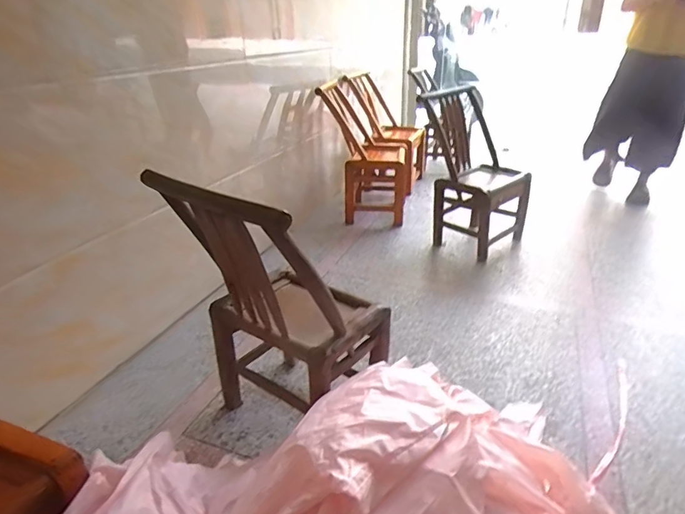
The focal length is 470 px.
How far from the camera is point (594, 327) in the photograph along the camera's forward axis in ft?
4.846

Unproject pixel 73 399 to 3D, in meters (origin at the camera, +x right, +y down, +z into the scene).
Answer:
(-0.667, 0.353, 1.154)

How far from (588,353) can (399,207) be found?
1036mm

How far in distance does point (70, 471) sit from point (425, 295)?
1188mm

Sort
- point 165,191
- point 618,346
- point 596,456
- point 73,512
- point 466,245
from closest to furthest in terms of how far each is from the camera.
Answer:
point 73,512, point 165,191, point 596,456, point 618,346, point 466,245

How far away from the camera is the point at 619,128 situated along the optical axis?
2.357m

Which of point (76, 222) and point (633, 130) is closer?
point (76, 222)

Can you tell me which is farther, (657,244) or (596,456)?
(657,244)

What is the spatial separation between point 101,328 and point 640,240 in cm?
210.8

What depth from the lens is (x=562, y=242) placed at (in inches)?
77.73

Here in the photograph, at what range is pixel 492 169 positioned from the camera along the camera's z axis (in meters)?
1.948

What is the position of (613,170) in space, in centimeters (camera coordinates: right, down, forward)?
(143.8, -46.2, 247.6)

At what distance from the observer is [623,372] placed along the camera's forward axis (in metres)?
1.299

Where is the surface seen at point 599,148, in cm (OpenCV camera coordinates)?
(134.6, -57.0, 244.1)

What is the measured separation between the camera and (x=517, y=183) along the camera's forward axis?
1.859m

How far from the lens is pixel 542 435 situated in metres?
1.098

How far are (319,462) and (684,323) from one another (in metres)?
1.379

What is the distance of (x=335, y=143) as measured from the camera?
239.4 centimetres

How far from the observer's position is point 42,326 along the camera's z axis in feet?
3.422

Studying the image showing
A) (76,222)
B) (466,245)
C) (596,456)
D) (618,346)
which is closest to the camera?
(596,456)

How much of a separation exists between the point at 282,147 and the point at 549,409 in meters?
1.419

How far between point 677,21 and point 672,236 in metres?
0.906

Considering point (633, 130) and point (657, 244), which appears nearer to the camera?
point (657, 244)
